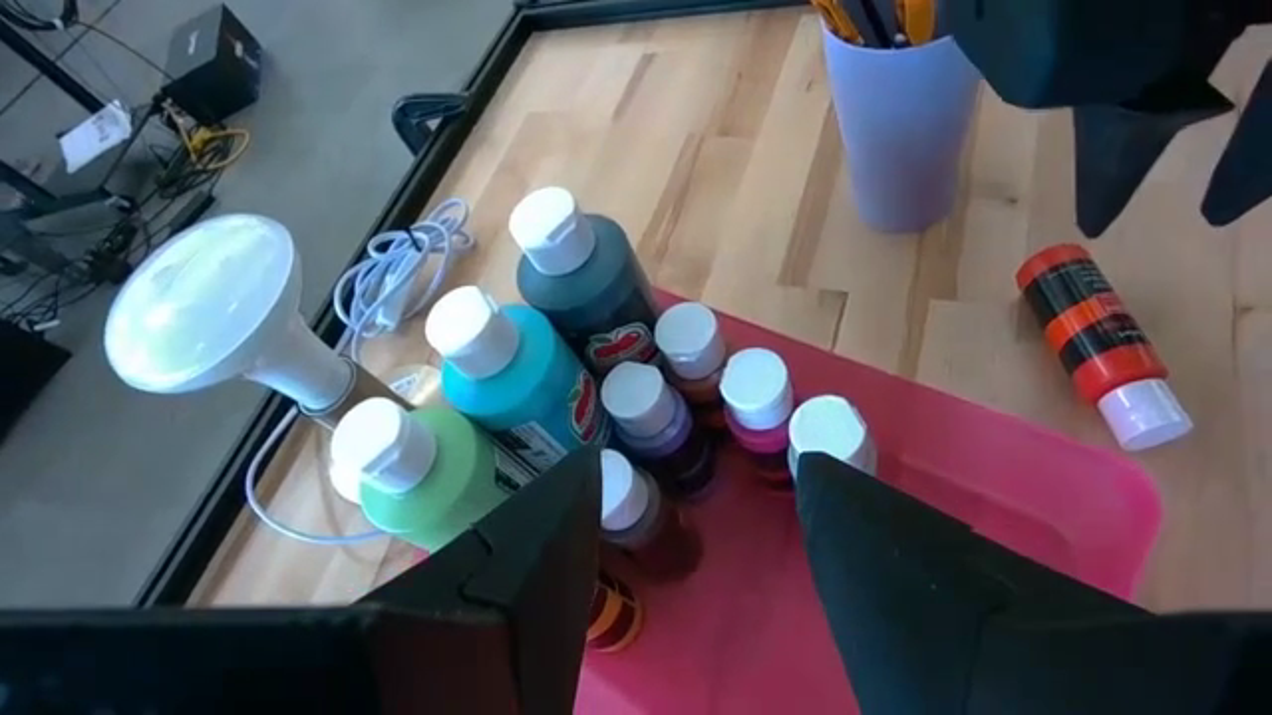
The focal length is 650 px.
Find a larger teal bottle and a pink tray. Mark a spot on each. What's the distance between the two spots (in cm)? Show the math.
Larger teal bottle: pixel (519, 384), depth: about 23.9 cm
Pink tray: pixel (730, 654), depth: about 29.6 cm
Offset in the image plane: about 15.3 cm
Depth offset = 29.6 - 23.9 = 5.7 cm
Distance = sqrt(offset in the image plane^2 + depth offset^2) = sqrt(15.3^2 + 5.7^2) = 16.3 cm
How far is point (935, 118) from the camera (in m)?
0.304
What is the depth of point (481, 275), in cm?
48.3
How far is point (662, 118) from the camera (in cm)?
50.7
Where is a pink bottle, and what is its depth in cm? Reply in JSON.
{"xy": [758, 394], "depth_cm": 24.7}
